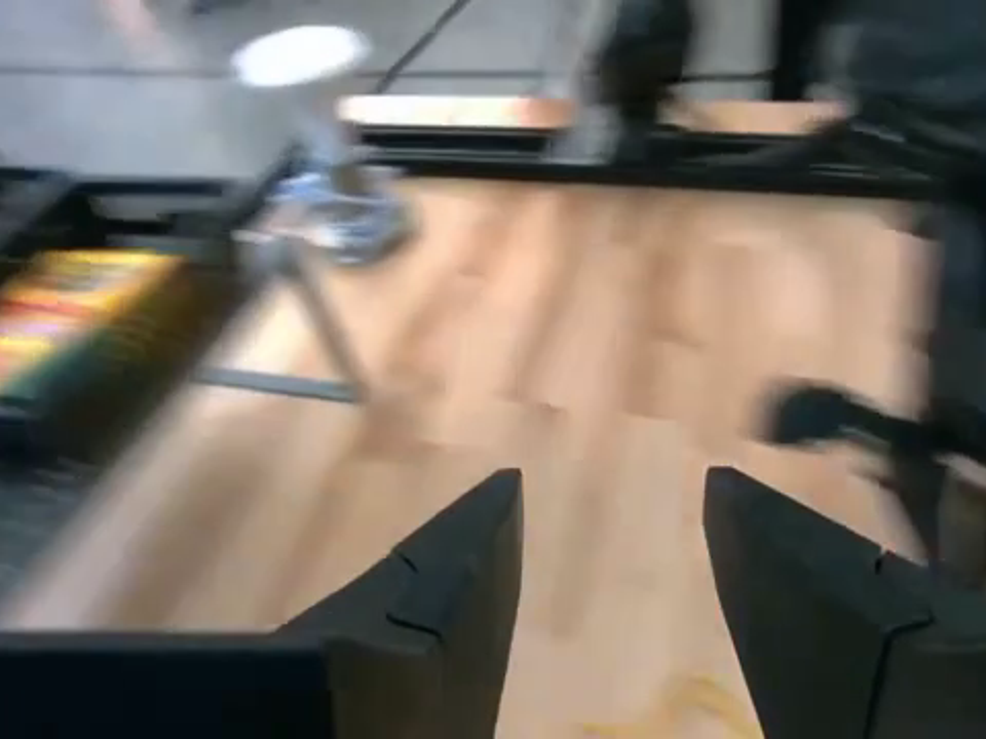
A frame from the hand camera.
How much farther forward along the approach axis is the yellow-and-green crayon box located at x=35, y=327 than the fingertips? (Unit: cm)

About 18.8 centimeters.

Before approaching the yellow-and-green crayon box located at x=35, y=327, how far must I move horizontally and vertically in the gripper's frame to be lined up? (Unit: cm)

Left 24.4 centimeters / down 2.5 centimeters.

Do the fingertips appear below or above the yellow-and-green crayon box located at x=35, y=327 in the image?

Below.

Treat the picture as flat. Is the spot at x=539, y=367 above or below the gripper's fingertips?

Above.

